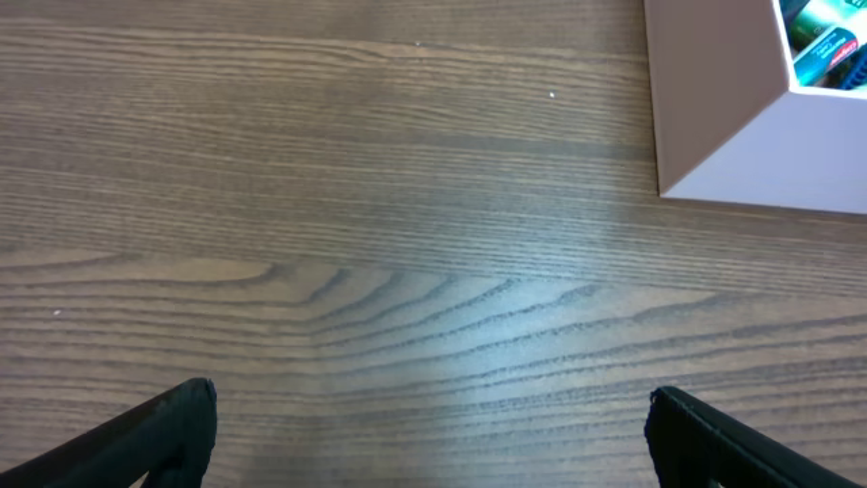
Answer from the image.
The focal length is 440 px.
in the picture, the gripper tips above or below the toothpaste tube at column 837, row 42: Below.
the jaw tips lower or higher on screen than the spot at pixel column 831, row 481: Higher.
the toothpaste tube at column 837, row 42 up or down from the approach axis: Up.
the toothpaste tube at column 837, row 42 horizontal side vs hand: Right.
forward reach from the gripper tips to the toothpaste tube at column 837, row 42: 8.3 inches.
